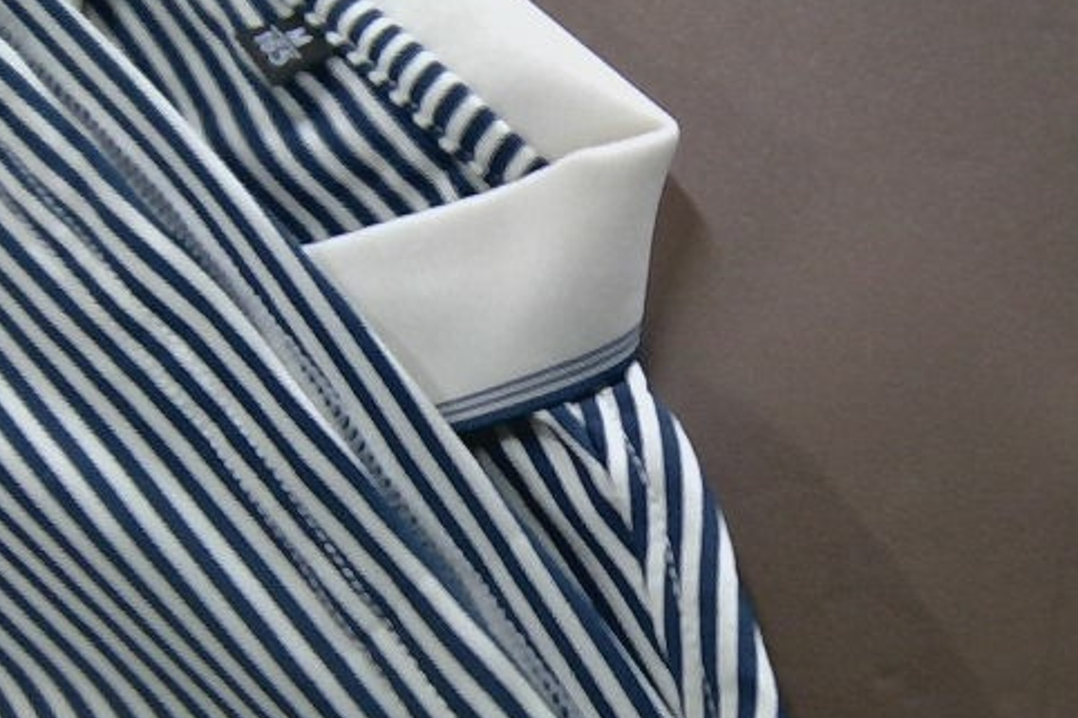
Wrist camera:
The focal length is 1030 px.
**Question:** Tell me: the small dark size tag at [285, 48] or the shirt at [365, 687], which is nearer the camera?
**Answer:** The shirt.

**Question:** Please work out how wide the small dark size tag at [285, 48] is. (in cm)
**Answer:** 1.2 cm.

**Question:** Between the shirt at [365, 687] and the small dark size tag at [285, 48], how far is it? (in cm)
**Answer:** 12.1 cm.

